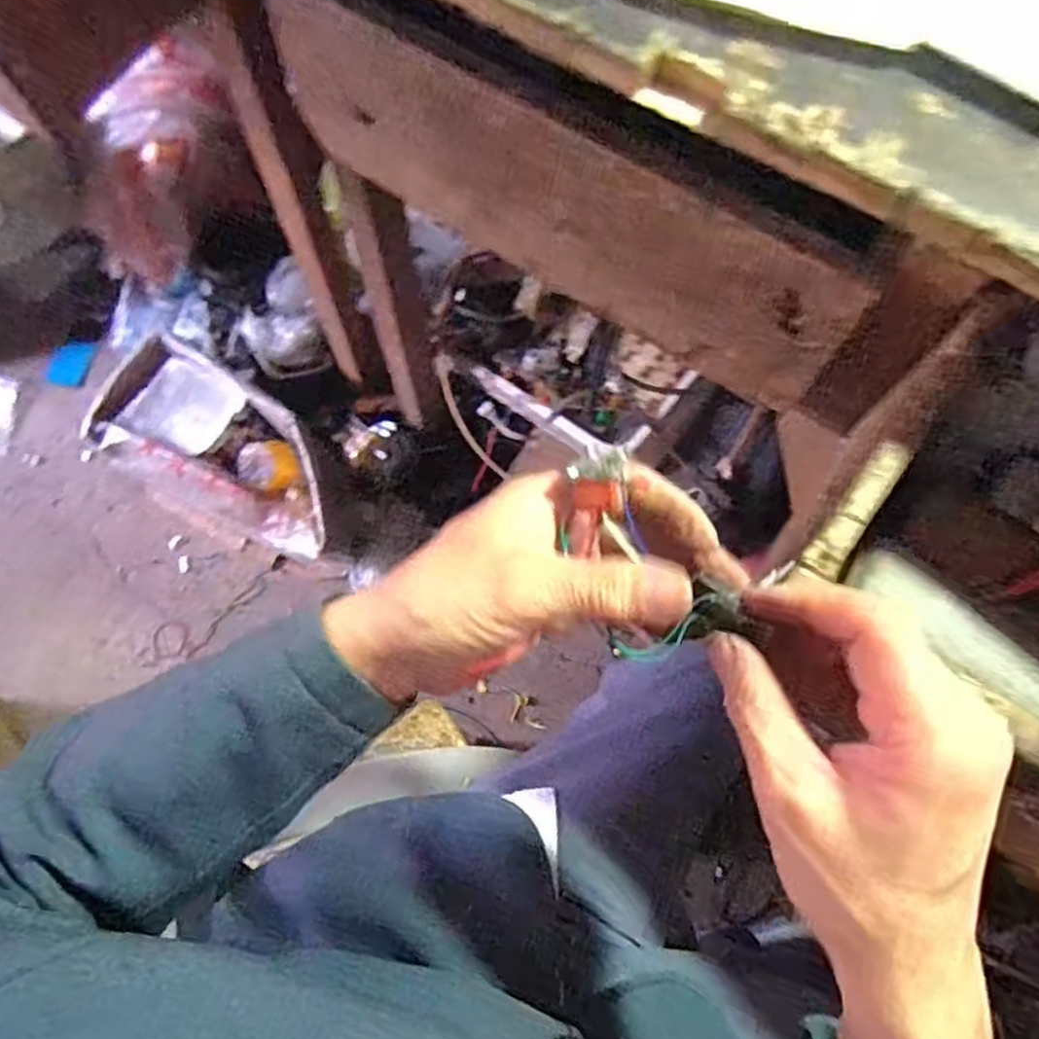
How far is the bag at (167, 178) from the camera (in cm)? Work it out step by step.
Edges: (174, 37), (139, 280)
True size ≈ 34.3 cm
Size in the image = √((174 − 139)² + (280 − 37)²) = 246 px
Focal length ≈ 720 px
Distance = focal length × true size ÷ size in the image = 720 × 34.3 ÷ 246 = 100.4 cm
